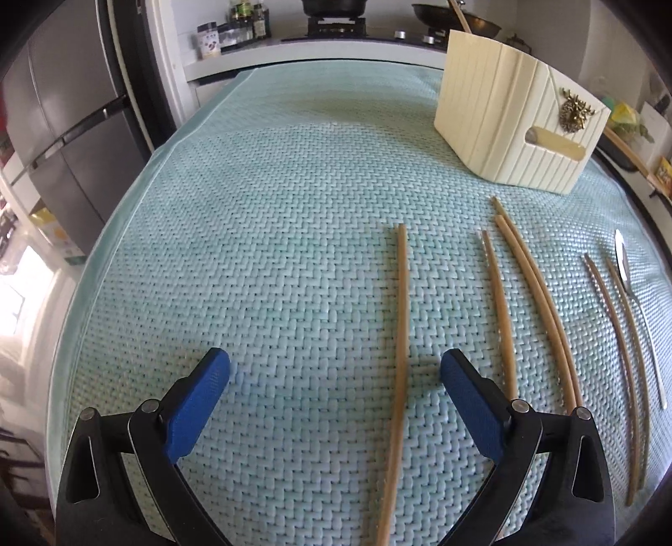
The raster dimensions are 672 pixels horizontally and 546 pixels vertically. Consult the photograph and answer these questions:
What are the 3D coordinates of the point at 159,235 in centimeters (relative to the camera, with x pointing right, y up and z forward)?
(-13.0, 3.2, 16.1)

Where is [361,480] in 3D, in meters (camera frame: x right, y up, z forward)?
(0.012, -0.086, 0.085)

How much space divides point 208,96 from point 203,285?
0.679 m

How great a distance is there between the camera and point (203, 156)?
0.708ft

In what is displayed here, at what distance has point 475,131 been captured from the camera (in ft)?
0.570

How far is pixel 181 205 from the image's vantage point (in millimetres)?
178

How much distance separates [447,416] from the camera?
9.8cm

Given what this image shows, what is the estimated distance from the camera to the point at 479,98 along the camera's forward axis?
15.3 cm

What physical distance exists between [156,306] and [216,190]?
0.103 meters

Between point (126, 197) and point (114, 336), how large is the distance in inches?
6.23

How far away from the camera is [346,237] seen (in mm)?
155

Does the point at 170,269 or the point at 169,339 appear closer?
the point at 169,339

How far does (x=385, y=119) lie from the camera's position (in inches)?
9.92

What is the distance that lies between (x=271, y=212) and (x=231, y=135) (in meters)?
0.147

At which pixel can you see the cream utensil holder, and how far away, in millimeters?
(504, 118), 140 millimeters

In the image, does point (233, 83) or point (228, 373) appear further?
point (233, 83)

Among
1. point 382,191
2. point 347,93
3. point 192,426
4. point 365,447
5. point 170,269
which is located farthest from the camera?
point 347,93

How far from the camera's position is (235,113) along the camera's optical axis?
0.280m

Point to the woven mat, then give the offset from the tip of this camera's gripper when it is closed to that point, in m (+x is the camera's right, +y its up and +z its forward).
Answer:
(252, 235), offset (-0.051, 0.061, 0.025)
